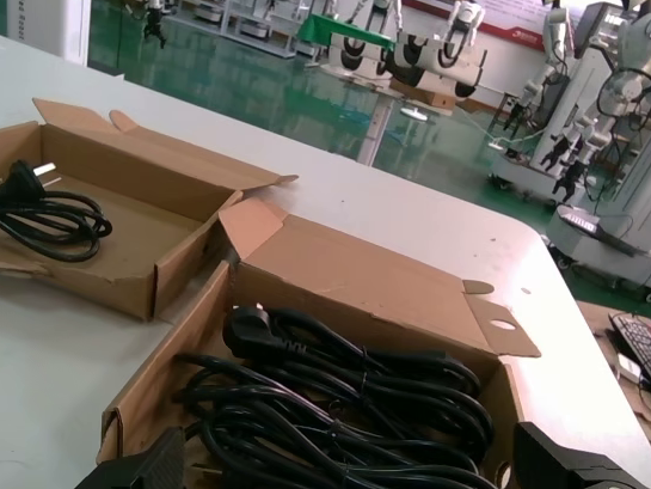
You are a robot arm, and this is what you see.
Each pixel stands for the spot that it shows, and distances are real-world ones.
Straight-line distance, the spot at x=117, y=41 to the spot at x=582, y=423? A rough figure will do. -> 401 cm
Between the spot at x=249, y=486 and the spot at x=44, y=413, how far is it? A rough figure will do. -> 14 cm
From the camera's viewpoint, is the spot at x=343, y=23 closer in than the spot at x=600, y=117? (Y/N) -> N
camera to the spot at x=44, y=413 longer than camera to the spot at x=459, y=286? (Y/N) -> N
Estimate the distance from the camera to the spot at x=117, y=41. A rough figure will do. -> 355 cm
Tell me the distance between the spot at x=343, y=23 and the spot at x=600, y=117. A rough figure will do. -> 235 cm
